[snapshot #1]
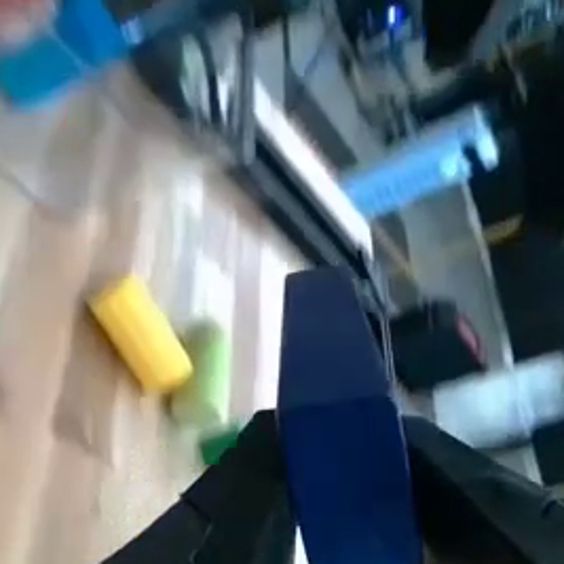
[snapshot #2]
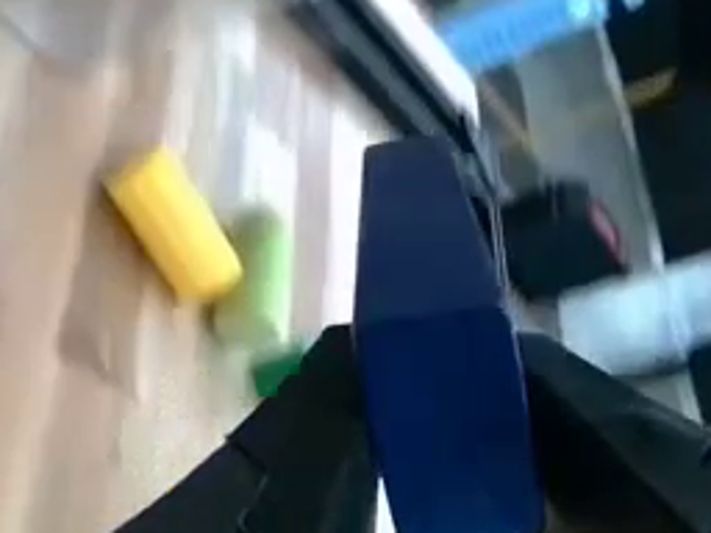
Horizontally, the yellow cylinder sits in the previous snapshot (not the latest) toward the left.
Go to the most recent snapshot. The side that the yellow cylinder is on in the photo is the left.
